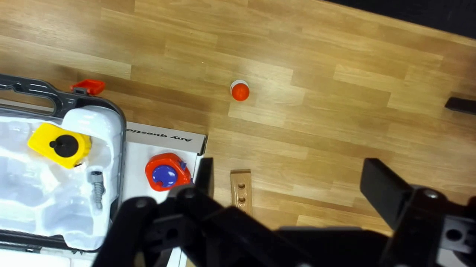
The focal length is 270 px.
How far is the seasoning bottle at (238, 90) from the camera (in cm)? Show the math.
Actual size ≈ 3.1 cm
Edges: (230, 90), (249, 90)
Apparent size = 249 - 230 = 19 px
Distance = focal length · actual size / apparent size = 270 · 3.1 / 19 = 44.1 cm
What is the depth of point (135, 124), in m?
0.50
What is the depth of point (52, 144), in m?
0.35
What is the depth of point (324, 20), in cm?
46.7
